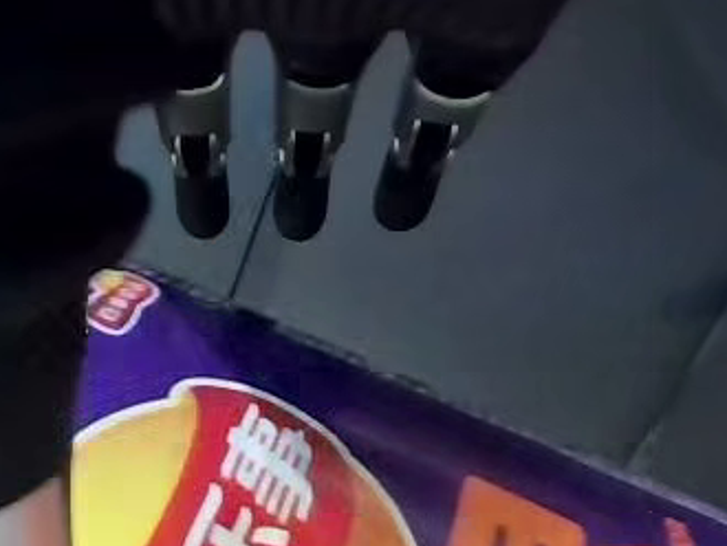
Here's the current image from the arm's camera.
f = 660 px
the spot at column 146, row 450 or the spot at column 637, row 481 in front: The spot at column 146, row 450.
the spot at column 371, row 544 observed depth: 3.5 inches.
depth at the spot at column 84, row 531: 3.2 inches.
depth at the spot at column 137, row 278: 4.0 inches.
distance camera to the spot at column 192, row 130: 5.5 inches.
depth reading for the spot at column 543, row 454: 4.0 inches.
